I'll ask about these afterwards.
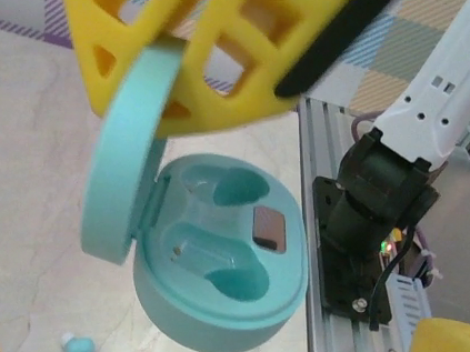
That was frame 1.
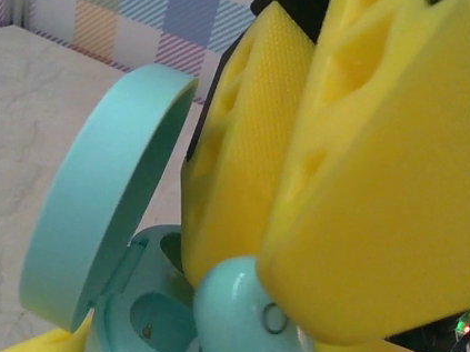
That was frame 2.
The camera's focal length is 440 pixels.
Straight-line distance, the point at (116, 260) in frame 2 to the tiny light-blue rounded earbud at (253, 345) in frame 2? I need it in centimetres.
Approximately 3.3 cm.

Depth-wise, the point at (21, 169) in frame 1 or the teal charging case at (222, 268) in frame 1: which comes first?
The teal charging case at (222, 268) in frame 1.

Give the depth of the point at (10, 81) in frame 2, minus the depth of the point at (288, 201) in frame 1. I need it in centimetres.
49.5 cm.

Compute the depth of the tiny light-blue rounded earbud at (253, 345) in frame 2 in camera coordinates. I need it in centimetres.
Approximately 5.7 cm.

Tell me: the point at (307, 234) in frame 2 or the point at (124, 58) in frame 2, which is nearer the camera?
The point at (307, 234) in frame 2.

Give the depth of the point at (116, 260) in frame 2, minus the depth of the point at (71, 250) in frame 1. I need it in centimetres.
-31.8 cm.

